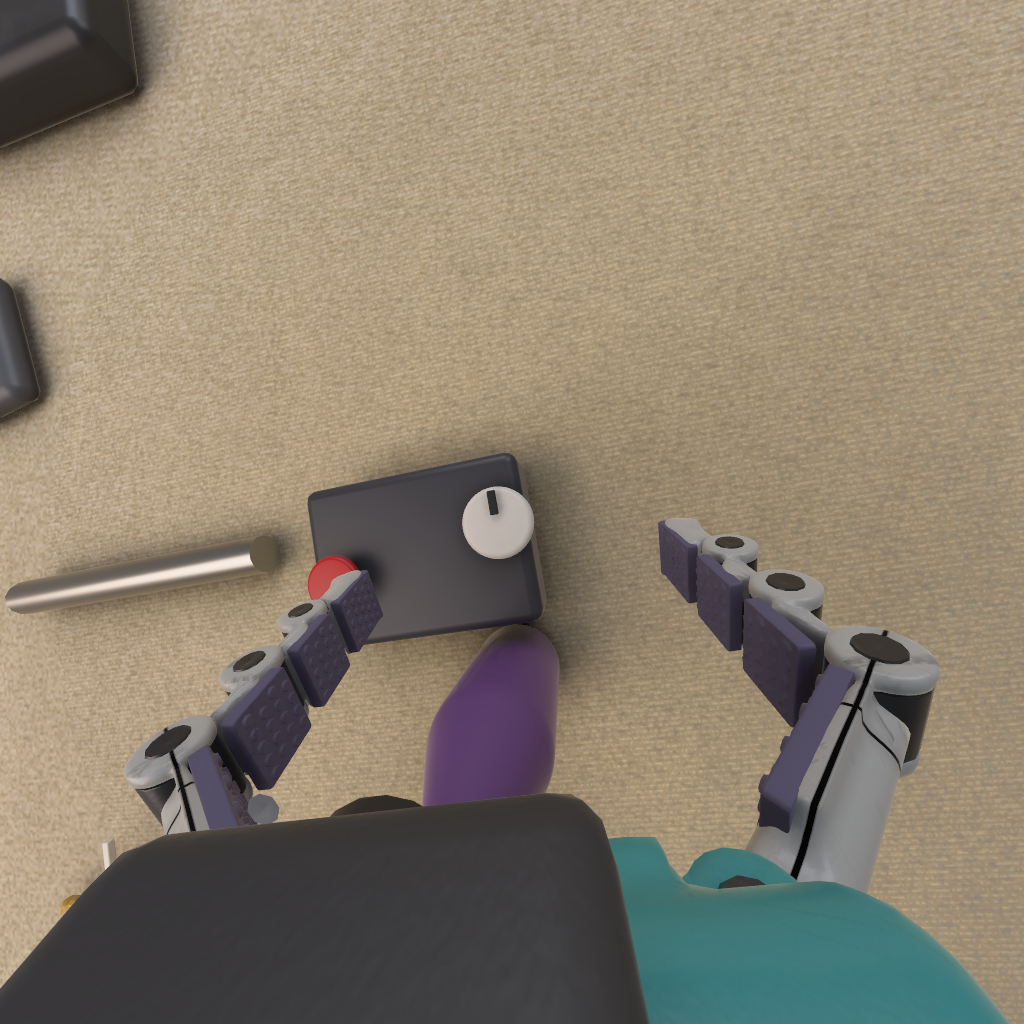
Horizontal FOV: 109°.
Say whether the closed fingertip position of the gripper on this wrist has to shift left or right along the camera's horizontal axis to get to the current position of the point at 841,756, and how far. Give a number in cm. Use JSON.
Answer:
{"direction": "right", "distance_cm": 4.7}

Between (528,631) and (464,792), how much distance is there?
0.447 ft

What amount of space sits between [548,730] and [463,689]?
0.140 ft

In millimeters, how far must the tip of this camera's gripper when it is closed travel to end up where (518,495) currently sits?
67

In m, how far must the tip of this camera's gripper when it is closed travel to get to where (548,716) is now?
0.079

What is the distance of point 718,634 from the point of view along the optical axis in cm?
10.5

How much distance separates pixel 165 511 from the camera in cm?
32.4

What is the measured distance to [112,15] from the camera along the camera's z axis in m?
0.319

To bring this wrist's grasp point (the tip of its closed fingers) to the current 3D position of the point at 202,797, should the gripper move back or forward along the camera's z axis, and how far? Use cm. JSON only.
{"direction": "back", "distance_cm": 8.3}

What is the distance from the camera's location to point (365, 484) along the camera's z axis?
0.243 metres

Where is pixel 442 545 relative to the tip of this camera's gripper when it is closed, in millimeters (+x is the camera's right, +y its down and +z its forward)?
(-45, -2, 84)

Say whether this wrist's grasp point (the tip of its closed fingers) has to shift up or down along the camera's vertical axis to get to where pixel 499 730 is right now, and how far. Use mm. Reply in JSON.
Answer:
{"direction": "down", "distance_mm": 65}

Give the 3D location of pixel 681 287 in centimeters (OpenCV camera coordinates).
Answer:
(12.2, -16.2, 26.3)

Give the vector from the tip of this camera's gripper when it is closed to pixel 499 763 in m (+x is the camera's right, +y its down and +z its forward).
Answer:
(-0.005, 0.070, -0.013)

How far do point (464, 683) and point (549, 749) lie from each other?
1.91 inches

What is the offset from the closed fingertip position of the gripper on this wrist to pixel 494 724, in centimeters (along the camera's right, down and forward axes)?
(-0.8, 6.3, 0.1)

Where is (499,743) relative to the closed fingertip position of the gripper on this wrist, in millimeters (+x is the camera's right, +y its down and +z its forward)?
(-5, 67, -6)

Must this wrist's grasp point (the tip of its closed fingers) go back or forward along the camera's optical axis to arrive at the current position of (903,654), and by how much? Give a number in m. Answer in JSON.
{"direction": "back", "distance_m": 0.084}

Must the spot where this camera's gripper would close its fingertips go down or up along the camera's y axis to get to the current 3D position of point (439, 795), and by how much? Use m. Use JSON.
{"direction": "down", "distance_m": 0.073}

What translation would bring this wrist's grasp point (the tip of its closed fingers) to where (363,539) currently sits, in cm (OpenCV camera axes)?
(-9.9, -0.5, 9.3)
